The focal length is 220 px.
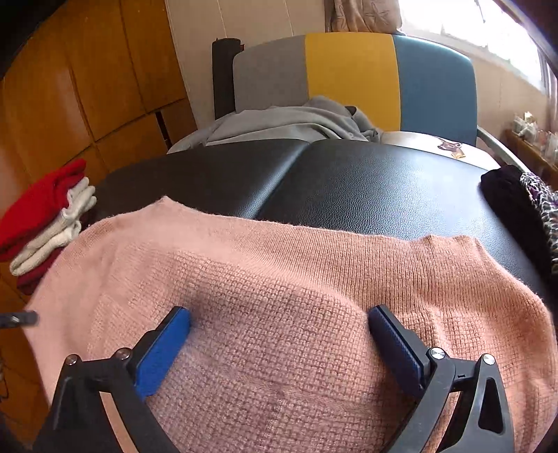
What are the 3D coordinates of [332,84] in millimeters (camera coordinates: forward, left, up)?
(672, -212, 624)

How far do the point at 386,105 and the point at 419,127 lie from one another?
0.152 metres

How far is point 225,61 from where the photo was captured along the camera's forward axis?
778mm

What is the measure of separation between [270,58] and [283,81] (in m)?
0.136

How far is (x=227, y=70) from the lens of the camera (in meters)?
0.811

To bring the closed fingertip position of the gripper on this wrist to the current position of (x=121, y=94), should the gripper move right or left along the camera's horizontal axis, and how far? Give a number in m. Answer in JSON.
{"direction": "left", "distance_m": 0.883}

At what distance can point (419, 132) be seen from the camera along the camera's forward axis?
0.633m

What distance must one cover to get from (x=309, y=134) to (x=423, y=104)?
49.6cm

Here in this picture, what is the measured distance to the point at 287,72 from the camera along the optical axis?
71.5cm

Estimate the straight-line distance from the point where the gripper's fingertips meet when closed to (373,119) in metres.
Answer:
0.849

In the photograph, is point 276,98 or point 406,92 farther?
point 276,98

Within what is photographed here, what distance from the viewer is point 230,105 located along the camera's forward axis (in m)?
0.935

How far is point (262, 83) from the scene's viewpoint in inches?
31.19

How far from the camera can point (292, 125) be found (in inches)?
24.17

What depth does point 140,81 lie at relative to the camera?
2.704 feet

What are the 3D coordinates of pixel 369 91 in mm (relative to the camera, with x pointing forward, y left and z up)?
(627, -346, 577)

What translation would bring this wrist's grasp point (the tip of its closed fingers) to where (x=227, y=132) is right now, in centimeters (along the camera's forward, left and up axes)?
(55.4, 18.2, 42.5)

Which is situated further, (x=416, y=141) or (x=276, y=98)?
(x=276, y=98)

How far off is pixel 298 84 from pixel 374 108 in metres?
0.333

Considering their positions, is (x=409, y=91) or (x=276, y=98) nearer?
(x=409, y=91)

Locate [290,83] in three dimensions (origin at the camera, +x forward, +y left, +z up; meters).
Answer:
(0.747, -0.050, 0.679)

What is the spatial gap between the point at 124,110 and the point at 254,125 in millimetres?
870

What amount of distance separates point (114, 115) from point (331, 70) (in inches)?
43.69

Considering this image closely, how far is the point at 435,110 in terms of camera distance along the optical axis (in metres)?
0.544
